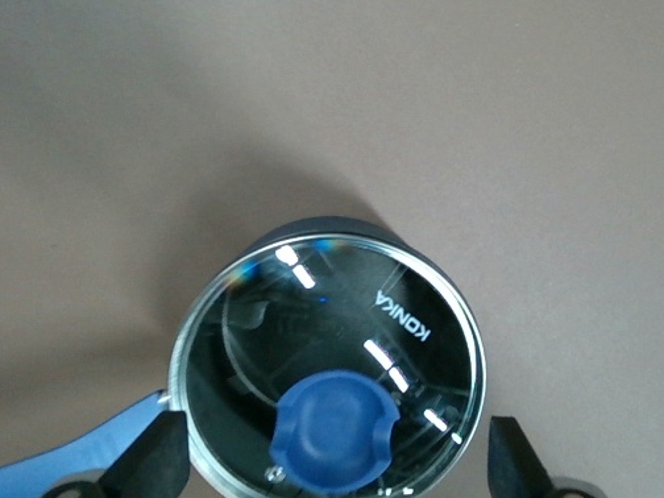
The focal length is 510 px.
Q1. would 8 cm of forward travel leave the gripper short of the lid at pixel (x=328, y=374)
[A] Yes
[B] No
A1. B

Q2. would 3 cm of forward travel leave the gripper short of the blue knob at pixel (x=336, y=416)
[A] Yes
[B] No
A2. A

